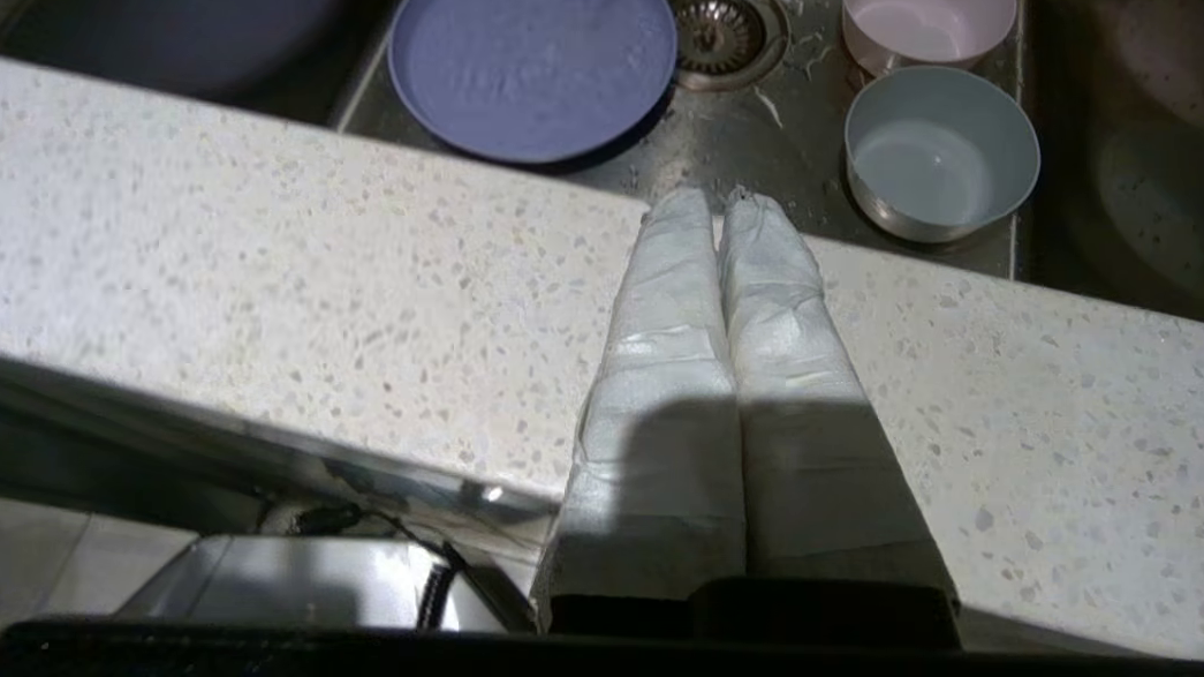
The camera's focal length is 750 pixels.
| width of the bowls in scene (centimeters) | 12.2 |
| point-to-point distance the white counter–the plate (centimeters) | 34.5 |
